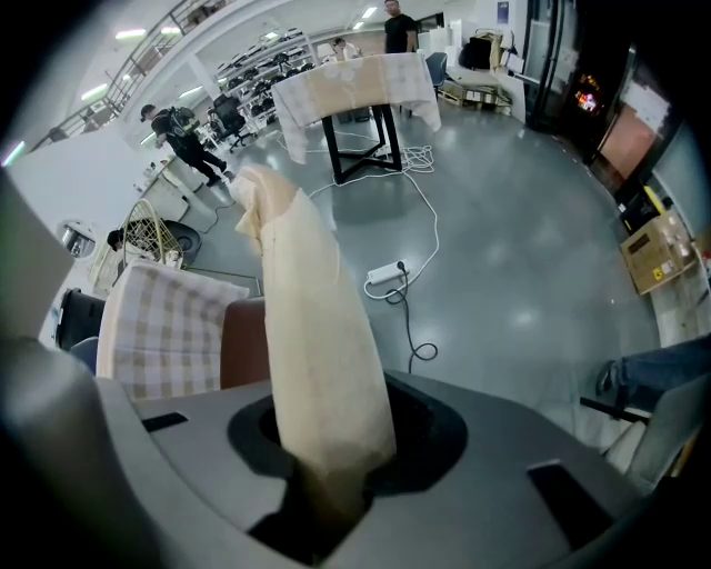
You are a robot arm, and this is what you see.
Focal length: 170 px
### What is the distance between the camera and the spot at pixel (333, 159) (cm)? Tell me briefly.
Maybe 92.6 cm.

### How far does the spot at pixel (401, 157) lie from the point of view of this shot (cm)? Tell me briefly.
Looks like 108.3 cm.

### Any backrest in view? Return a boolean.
True

